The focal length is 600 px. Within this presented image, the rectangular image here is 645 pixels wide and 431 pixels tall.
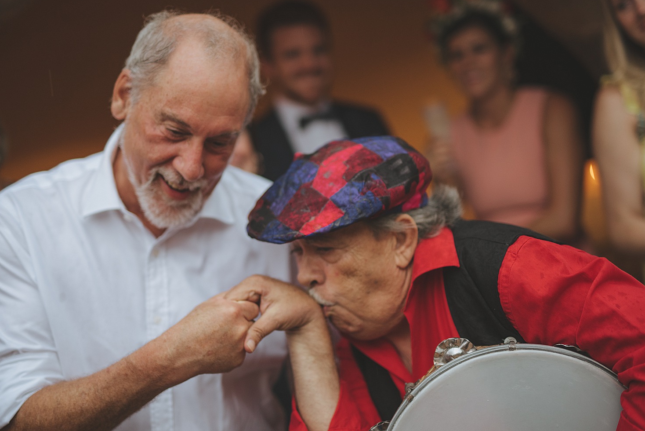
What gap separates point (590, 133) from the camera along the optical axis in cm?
446

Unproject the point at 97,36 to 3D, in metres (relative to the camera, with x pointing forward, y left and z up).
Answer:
(5.50, 2.10, 1.67)

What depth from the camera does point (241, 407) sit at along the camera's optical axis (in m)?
2.40

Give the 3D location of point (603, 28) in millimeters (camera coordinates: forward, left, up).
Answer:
(3548, -1639, 1089)

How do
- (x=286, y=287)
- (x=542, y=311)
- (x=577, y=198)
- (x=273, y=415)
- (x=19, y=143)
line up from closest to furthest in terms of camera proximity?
(x=542, y=311) → (x=286, y=287) → (x=273, y=415) → (x=577, y=198) → (x=19, y=143)

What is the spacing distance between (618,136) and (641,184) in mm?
249

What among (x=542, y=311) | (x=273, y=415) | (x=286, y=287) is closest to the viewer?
(x=542, y=311)

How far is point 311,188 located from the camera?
1983 millimetres

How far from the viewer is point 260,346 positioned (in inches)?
96.5

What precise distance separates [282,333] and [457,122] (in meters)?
2.35

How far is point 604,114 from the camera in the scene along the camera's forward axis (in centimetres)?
295

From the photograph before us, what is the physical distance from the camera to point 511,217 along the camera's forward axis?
3837 millimetres

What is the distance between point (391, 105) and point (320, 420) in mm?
4647

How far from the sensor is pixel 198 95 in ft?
6.63

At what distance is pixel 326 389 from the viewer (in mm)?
2056

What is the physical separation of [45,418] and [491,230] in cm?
159

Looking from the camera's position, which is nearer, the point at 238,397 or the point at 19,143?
the point at 238,397

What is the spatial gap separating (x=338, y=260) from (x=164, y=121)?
30.2 inches

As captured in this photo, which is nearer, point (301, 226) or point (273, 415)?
point (301, 226)

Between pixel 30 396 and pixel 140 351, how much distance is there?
42 centimetres

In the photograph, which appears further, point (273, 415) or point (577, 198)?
point (577, 198)

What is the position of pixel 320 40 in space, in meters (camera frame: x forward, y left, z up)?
(4.24, 0.02, 1.24)

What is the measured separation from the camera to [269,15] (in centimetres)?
432
